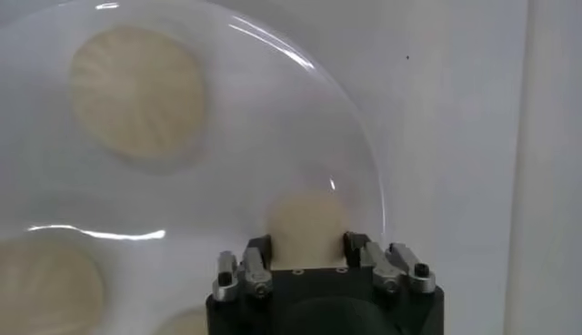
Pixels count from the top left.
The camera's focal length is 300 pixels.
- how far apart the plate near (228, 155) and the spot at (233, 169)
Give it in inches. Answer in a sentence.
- Measured point to point, the plate near (228, 155) and the spot at (233, 169) are 0.5 inches apart.
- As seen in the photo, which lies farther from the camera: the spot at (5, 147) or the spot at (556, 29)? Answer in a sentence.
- In this photo, of the spot at (5, 147) and the spot at (556, 29), the more distant one is the spot at (556, 29).
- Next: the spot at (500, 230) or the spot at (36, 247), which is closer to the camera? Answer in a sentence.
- Between the spot at (500, 230) and the spot at (36, 247), the one closer to the camera is the spot at (36, 247).
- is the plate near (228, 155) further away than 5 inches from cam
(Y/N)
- Y.
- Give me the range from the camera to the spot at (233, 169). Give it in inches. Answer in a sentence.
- The range from the camera to the spot at (233, 169) is 9.1 inches.
